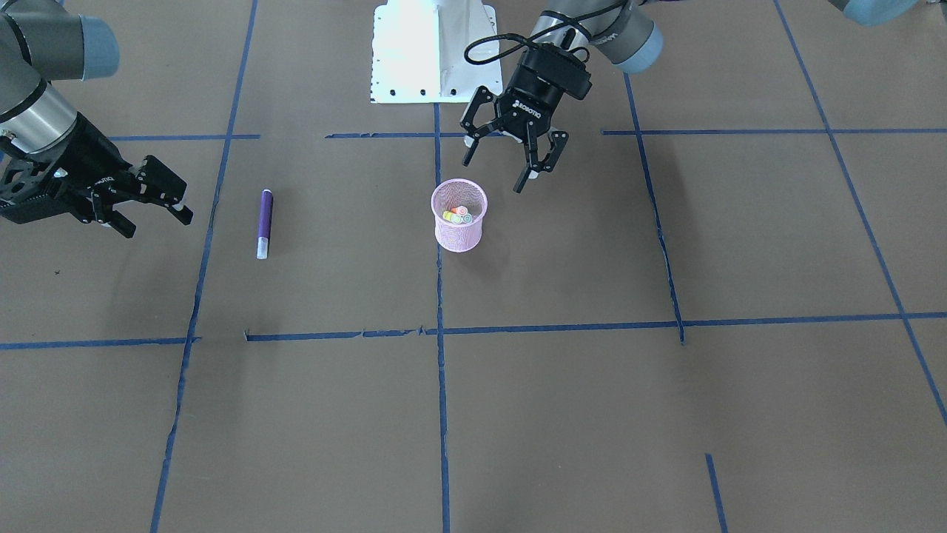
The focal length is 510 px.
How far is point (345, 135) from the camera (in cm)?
98.2
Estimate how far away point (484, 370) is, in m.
0.811
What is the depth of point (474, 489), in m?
0.740
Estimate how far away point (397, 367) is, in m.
0.807
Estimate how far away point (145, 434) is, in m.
0.752
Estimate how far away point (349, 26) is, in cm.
110.3
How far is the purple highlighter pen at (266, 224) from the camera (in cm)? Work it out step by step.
Real size ≈ 12.8 cm
Opposite edges: (263, 258), (268, 189)
Apparent size = √((268 − 263)² + (258 − 189)²) = 69 px
Distance = focal length × real size / apparent size = 510 × 12.8 / 69 = 94.6 cm
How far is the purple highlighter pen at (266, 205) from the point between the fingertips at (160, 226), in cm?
22.3
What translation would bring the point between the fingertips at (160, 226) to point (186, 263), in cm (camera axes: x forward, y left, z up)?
16.2, 5.6, -5.0
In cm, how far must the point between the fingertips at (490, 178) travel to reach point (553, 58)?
18.3
